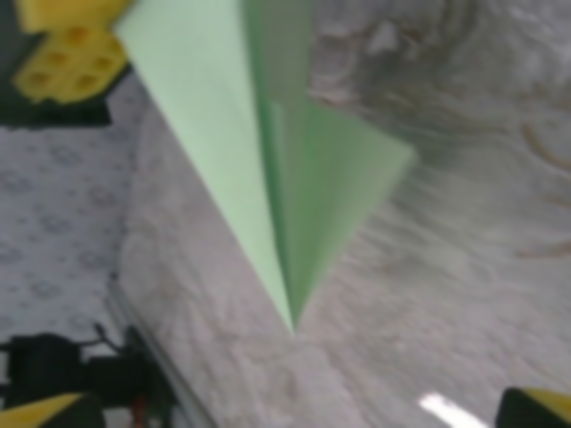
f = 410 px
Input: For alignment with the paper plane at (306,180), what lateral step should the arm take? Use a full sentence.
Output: Measured sideways from the fingers, the position of the paper plane at (306,180) is 3 mm to the right.
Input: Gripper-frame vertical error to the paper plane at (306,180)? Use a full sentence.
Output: In the end effector frame, the vertical misalignment between the approach axis and the paper plane at (306,180) is 26 mm up.
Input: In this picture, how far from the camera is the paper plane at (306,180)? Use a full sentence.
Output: From the viewpoint of this photo, the paper plane at (306,180) is 172 mm away.
